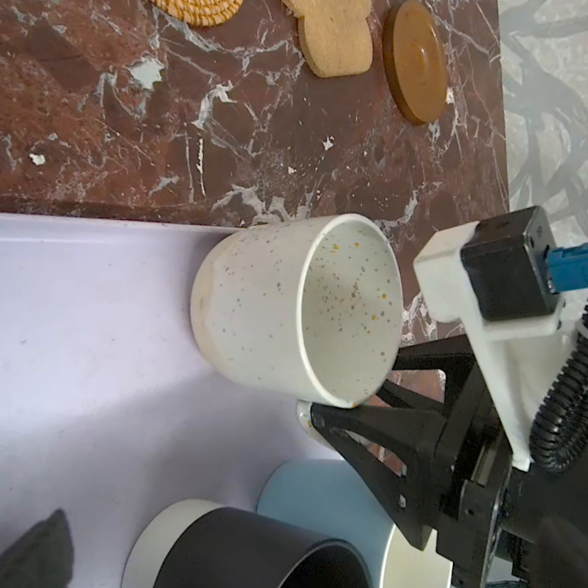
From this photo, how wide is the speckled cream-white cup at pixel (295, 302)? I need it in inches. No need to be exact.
4
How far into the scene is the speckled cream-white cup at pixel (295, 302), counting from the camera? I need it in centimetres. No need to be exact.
21
